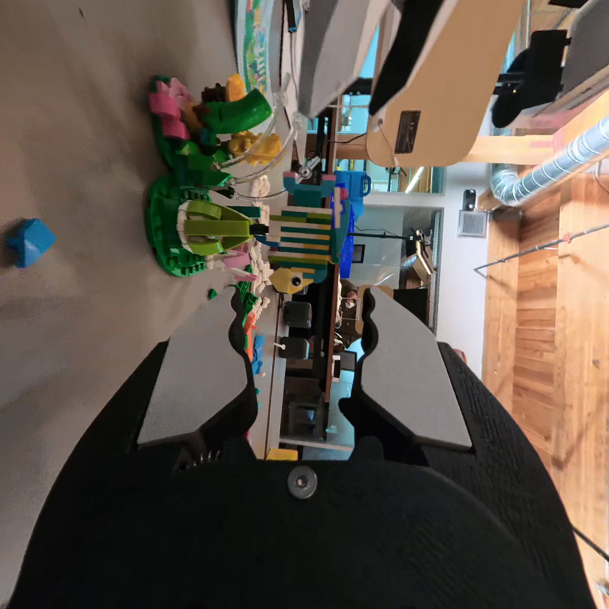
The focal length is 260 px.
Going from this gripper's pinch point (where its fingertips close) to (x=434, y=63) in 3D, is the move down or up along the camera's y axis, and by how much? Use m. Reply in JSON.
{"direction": "up", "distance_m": 0.407}

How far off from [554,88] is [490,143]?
2.54m

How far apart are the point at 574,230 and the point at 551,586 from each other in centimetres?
363.6

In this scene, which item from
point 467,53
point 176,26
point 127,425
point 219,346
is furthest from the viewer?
point 467,53

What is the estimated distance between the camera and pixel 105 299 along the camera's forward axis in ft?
0.38

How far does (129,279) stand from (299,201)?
0.345 feet

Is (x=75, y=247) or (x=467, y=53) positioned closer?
(x=75, y=247)

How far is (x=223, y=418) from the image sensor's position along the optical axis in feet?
0.22

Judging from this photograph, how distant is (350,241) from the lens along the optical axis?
6.575 ft

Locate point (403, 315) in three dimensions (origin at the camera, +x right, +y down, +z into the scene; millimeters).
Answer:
(40, 4, 104)

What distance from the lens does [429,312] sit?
12.973 ft

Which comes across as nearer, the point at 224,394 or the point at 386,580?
the point at 386,580

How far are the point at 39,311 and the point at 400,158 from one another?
0.60m

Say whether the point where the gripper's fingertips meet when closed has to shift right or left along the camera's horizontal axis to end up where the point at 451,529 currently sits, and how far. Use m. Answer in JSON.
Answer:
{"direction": "right", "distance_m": 0.026}

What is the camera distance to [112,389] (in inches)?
4.91

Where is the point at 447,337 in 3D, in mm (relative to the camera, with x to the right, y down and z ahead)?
(2084, 480, 3734)

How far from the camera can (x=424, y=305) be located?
5.104 ft

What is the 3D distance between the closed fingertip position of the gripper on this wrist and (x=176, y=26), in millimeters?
172

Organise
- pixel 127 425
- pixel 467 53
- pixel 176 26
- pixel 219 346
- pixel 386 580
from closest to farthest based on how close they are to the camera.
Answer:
pixel 386 580
pixel 127 425
pixel 219 346
pixel 176 26
pixel 467 53

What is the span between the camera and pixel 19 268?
3.27 inches

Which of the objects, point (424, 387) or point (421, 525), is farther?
point (424, 387)

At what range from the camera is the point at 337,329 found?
224.2cm

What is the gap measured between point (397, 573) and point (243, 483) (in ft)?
0.10

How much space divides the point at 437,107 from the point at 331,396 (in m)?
3.89

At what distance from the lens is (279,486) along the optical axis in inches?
1.94

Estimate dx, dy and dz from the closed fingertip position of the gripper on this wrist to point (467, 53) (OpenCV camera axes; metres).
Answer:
(0.281, -0.423, 0.295)

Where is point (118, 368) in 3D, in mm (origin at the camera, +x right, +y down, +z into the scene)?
(-93, 32, 128)
